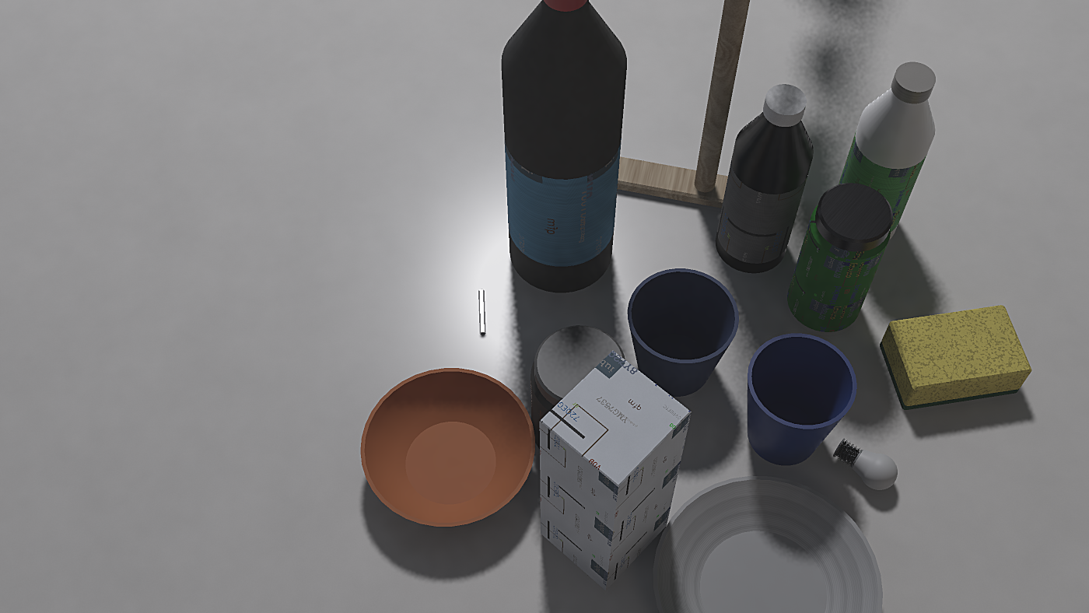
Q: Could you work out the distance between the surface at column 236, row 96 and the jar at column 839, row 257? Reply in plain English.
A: Roughly 579 millimetres in a straight line.
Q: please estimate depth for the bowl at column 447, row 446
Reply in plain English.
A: Roughly 965 millimetres from the viewpoint.
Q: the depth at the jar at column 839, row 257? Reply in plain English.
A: Roughly 928 millimetres.
